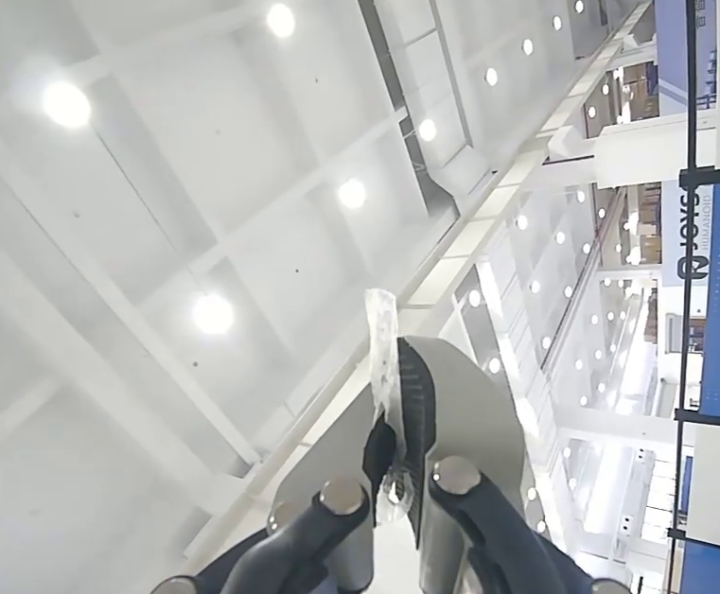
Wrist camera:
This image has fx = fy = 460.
The distance from the camera to pixel (174, 390) is 13.9 feet.
Pixel (246, 436) has a depth from the camera of 14.9 feet.
Measured from the camera, pixel (136, 494) is 13.0 feet away.
Pixel (315, 116) is at a depth of 17.4 feet.
In this photo, of pixel (367, 28) and pixel (25, 131), the one closer to the camera is pixel (25, 131).
The scene depth at pixel (424, 131) is 20.4 feet.
